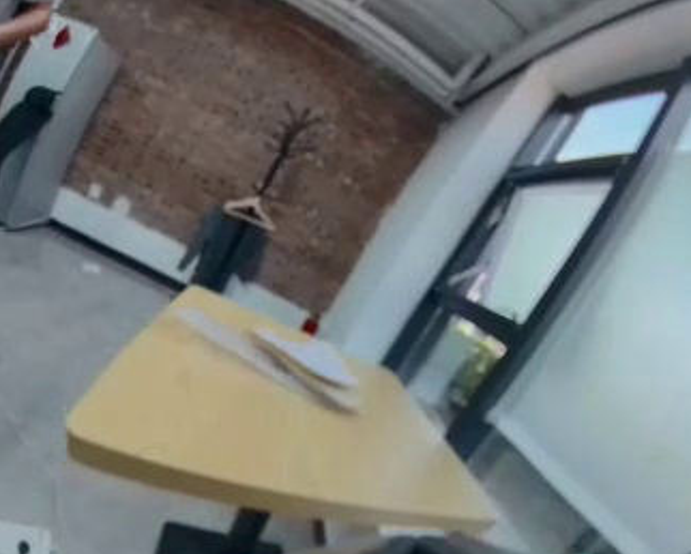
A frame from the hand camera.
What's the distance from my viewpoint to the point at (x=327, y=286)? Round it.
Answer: 3.0 metres
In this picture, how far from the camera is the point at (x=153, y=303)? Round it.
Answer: 2.4 metres
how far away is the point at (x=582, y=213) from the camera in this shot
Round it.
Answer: 1.2 metres
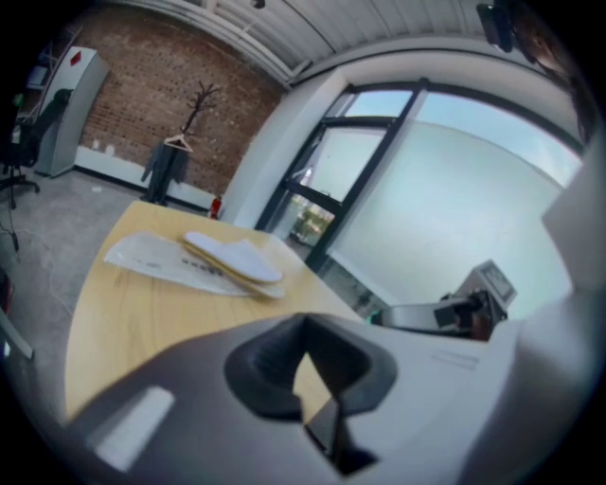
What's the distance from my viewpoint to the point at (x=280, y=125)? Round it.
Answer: 1.4 metres
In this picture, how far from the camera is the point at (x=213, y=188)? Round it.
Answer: 2.1 metres
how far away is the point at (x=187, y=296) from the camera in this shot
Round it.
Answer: 0.2 metres
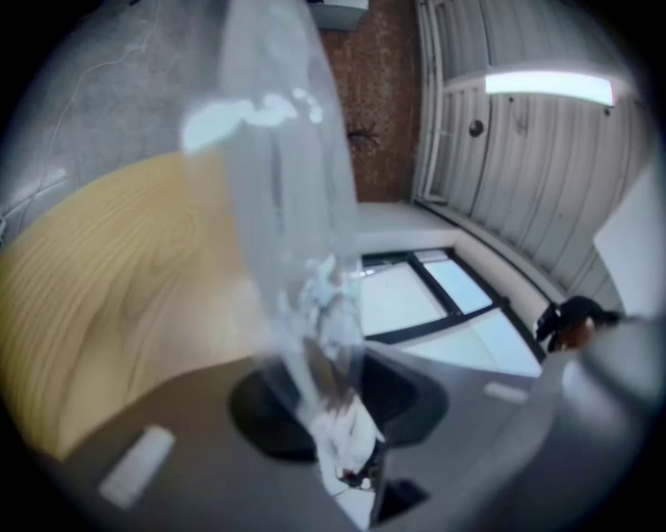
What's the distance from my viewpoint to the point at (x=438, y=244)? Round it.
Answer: 1.7 metres
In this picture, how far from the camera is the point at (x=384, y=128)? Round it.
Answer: 1.8 metres
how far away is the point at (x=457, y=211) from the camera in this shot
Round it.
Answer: 1.9 metres
